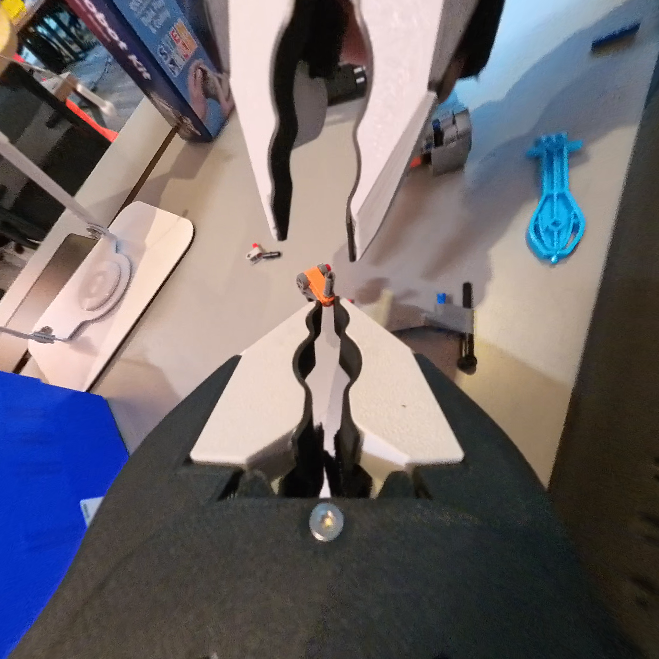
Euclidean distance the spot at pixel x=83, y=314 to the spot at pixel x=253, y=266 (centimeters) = 21.9
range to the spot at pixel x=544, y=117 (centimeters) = 19.7
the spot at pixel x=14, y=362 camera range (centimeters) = 34.5
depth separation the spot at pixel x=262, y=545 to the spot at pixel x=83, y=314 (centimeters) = 26.5
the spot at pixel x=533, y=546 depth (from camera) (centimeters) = 4.9
